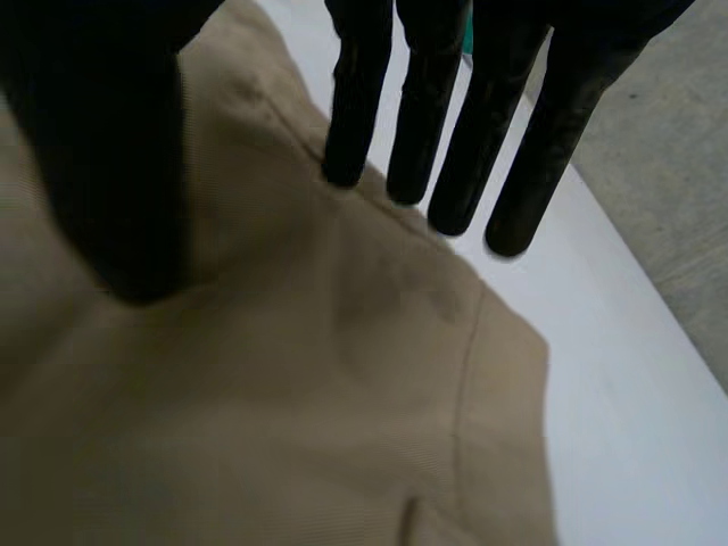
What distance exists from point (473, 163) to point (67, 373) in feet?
0.39

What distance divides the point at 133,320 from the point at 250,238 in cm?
5.3

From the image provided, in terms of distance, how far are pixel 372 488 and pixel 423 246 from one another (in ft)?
0.41

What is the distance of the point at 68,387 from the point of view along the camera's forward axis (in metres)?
0.11

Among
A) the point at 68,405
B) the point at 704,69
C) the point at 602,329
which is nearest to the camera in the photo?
the point at 68,405

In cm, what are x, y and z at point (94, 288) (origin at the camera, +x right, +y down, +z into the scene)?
(-7.2, 0.5, 12.1)

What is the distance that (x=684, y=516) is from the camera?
0.24 metres

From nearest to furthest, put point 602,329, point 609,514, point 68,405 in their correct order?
point 68,405 < point 609,514 < point 602,329

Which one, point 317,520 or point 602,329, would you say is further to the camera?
point 602,329

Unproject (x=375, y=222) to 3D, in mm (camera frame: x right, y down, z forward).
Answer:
(8, -23, 217)

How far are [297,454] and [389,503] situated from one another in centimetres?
3.5

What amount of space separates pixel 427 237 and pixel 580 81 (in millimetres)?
146

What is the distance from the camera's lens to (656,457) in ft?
0.87

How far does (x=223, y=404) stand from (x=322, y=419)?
0.108ft

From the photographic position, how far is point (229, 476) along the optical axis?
11.7cm

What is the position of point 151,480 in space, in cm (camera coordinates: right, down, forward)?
(-5.0, 5.0, 10.6)

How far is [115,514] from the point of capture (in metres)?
0.10

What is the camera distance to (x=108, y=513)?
0.10 metres

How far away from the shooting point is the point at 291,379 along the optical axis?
0.14 metres

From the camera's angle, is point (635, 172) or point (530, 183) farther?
point (635, 172)

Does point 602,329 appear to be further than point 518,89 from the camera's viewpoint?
Yes

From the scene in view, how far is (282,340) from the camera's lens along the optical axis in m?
0.15

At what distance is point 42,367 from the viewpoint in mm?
105
